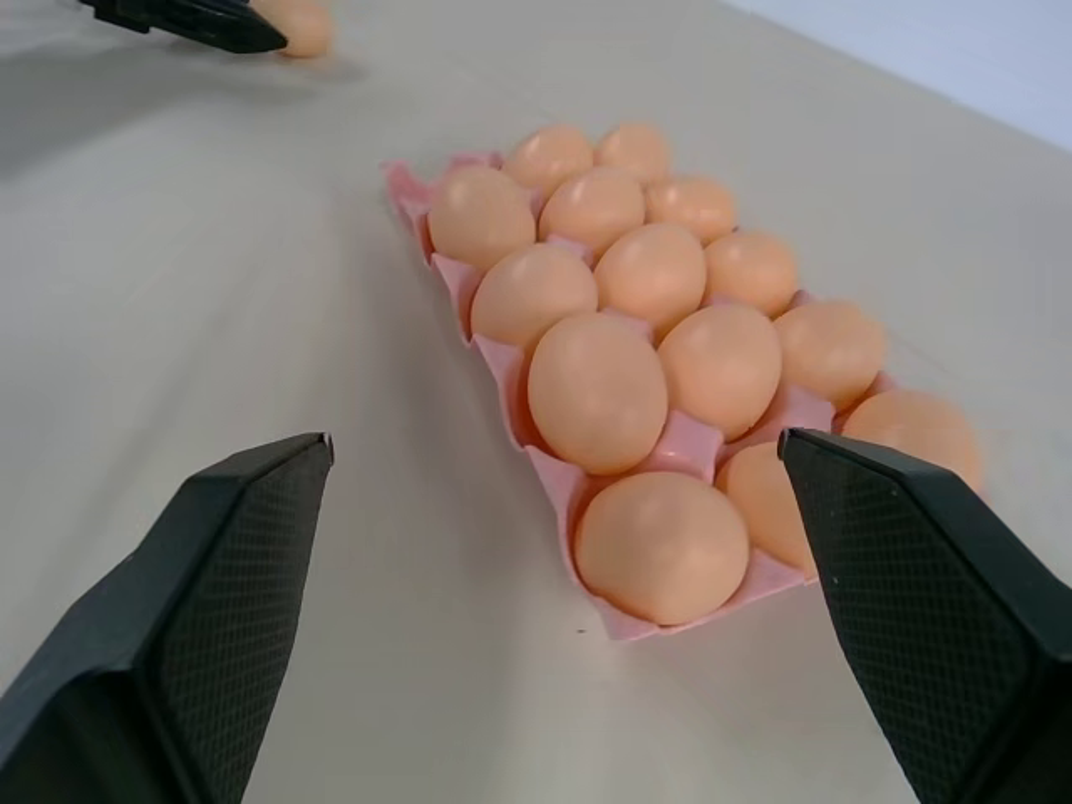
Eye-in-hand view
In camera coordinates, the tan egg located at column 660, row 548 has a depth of 16.3 centimetres.
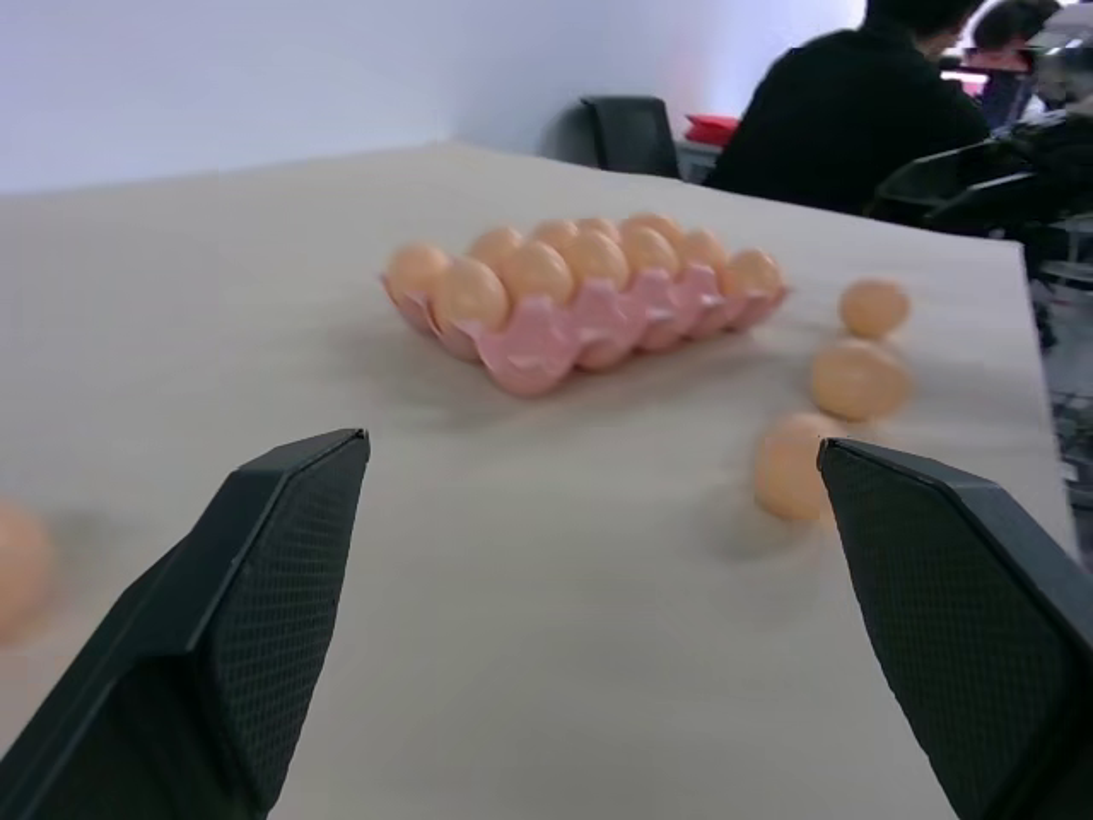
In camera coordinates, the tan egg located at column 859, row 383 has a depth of 30.7 centimetres.
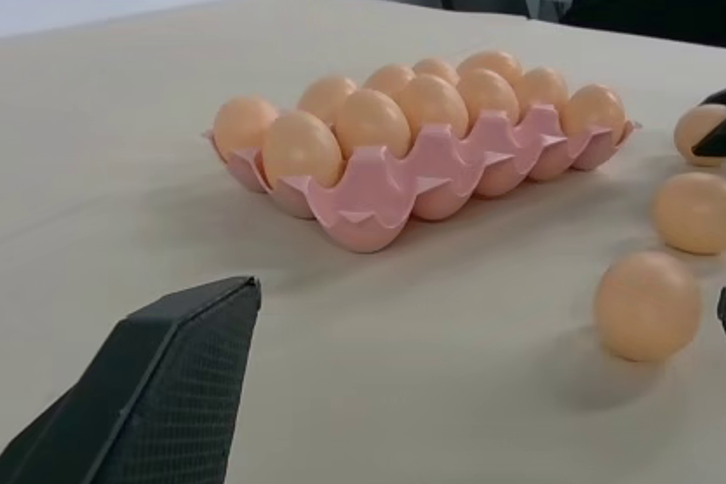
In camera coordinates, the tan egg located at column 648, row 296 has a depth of 23.1 centimetres.
